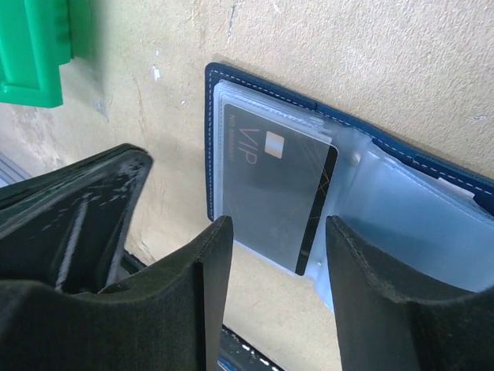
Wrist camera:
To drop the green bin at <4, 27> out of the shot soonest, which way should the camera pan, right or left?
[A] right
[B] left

A

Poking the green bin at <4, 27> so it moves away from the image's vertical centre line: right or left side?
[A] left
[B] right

B

